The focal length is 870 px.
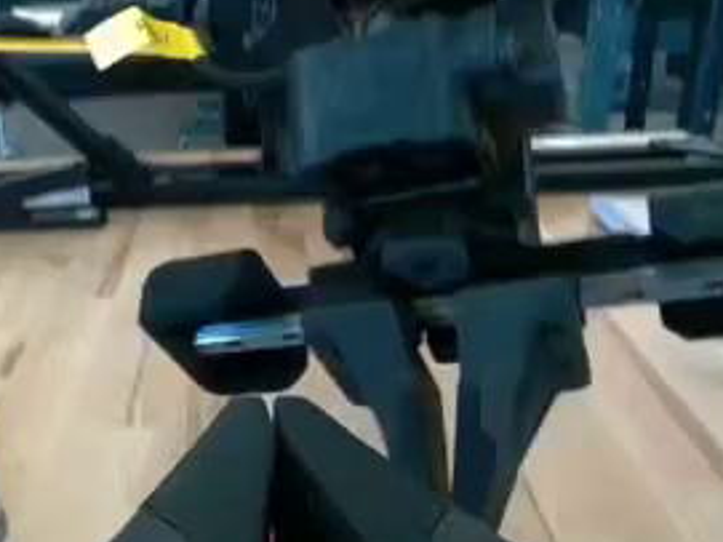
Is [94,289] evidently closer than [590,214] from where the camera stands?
Yes

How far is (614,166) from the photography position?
843 mm

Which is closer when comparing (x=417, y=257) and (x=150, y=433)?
(x=417, y=257)

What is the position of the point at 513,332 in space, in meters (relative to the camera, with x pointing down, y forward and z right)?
(0.017, 0.246, 0.040)

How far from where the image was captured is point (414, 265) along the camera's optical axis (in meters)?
0.25

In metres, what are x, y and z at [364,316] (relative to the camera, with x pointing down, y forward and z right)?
(0.014, 0.262, 0.000)

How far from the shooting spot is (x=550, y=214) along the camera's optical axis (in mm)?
760

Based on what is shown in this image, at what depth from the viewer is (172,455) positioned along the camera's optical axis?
41.2 centimetres

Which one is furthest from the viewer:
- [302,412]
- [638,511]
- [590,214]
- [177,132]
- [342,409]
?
[177,132]

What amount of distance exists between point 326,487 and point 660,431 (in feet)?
1.33

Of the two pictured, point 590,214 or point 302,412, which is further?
point 590,214

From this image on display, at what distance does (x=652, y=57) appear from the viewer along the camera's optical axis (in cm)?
317.6

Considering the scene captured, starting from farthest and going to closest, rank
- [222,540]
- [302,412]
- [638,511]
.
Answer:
[638,511]
[302,412]
[222,540]

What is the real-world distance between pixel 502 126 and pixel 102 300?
0.40m

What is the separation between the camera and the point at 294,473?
8.4 cm

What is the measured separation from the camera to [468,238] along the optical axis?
0.25 meters

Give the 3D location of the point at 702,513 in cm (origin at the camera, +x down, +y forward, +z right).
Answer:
(10.3, 39.3, 14.1)

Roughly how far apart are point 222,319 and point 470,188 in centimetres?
9.0

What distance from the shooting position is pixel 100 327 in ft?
1.77

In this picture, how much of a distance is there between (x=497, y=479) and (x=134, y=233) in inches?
20.36

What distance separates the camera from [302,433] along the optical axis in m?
0.09

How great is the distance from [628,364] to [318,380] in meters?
0.17

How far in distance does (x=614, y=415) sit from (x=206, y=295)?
26.8 centimetres
